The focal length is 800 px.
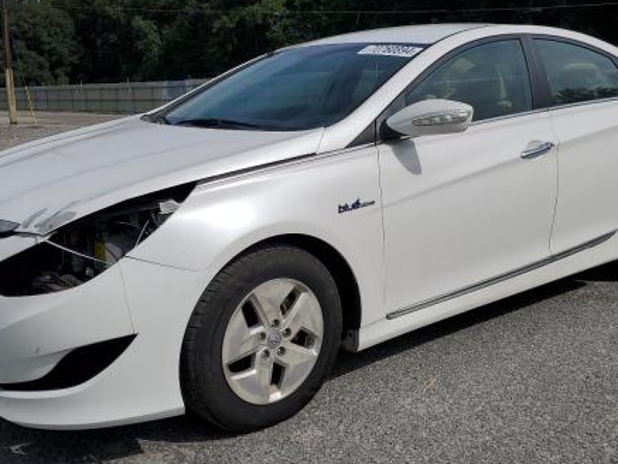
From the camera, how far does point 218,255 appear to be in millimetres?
2877

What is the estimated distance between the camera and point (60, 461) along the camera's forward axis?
9.79 ft

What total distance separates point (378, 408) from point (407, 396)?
175 mm

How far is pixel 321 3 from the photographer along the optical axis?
6846cm

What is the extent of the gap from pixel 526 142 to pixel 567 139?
34cm

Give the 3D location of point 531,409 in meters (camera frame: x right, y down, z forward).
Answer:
(0.92, 0.74, 3.30)

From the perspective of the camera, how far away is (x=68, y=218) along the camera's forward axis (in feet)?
9.15

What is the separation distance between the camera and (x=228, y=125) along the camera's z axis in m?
3.76

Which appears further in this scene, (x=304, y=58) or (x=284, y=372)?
(x=304, y=58)

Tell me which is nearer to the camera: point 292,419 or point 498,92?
point 292,419

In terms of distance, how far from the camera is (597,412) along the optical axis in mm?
3267

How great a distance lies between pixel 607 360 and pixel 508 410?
2.61ft

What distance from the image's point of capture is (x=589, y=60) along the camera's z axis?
4.62 m

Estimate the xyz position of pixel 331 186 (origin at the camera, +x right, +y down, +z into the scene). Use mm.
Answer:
(92, -186, 3221)

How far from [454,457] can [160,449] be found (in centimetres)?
111

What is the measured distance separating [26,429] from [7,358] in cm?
59

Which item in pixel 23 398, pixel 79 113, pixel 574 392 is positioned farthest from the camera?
pixel 79 113

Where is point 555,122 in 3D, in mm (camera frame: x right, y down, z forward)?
(1293, -576, 4167)

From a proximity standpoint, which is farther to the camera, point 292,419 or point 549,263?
point 549,263

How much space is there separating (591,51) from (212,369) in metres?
3.09

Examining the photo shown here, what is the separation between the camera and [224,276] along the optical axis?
292 centimetres

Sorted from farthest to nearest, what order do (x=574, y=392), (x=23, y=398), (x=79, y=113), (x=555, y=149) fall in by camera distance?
1. (x=79, y=113)
2. (x=555, y=149)
3. (x=574, y=392)
4. (x=23, y=398)

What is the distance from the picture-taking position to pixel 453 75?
12.6ft
